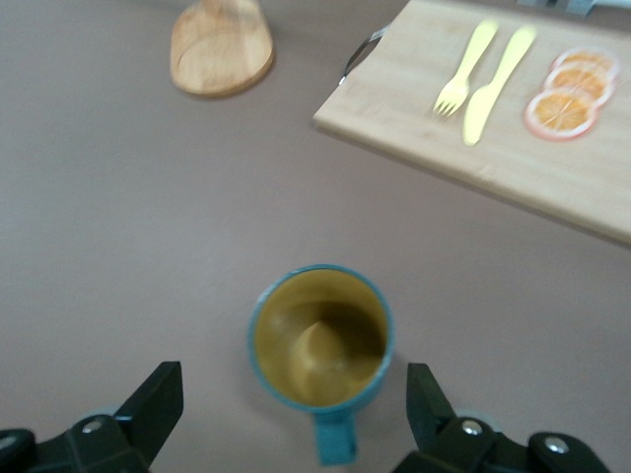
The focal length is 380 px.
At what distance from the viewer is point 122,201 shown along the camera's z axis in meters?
0.41

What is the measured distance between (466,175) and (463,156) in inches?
0.80

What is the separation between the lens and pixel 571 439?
3.79 inches

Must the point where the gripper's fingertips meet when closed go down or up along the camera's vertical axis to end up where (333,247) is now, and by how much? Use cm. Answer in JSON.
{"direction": "up", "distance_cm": 5.6}

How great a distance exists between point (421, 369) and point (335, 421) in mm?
80

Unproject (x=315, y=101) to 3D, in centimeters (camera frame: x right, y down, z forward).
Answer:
(-0.3, -16.4, 44.7)

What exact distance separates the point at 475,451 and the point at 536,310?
23.8 centimetres

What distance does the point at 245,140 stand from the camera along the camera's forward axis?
43.3 centimetres

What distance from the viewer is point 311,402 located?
10.89 inches

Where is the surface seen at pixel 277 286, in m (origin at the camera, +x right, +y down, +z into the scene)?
(-0.025, 0.028, 0.232)

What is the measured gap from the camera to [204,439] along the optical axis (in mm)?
284

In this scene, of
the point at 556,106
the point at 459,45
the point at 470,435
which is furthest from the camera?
the point at 459,45

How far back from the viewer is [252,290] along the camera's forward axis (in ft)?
1.11

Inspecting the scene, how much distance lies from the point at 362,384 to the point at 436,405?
0.17 m

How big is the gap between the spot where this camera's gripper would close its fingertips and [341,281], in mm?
87

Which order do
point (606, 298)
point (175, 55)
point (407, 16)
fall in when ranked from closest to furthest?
point (606, 298)
point (407, 16)
point (175, 55)

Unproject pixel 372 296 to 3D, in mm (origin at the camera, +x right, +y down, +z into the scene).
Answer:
(32, 33, 227)

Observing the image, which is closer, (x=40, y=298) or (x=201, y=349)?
(x=201, y=349)

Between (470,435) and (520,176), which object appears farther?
(520,176)

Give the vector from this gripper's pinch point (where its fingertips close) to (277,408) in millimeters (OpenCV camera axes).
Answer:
(-21, 65, 123)

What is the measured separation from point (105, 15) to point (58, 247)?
450 mm

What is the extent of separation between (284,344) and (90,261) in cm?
23.7

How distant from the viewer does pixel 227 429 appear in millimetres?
286

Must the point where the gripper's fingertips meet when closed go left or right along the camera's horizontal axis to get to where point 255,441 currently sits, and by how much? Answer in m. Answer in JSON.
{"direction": "left", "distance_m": 0.036}

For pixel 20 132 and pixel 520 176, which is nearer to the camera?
pixel 520 176

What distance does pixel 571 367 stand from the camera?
0.27 m

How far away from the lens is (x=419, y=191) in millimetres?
363
